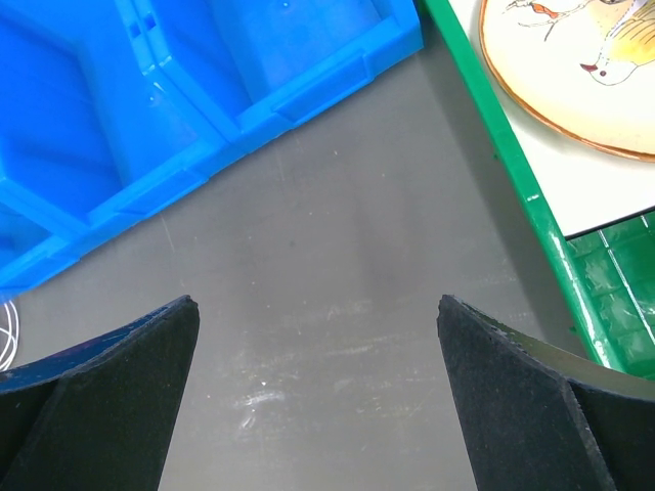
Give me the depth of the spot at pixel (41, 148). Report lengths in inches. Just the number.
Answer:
12.4
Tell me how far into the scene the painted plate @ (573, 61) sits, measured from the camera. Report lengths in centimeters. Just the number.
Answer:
25.1
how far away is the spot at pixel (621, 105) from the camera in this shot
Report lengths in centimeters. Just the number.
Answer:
24.1
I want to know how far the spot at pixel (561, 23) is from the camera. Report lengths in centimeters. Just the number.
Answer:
25.4
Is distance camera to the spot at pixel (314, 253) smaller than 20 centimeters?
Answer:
no
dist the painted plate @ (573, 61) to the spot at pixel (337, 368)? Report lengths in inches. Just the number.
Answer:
10.4
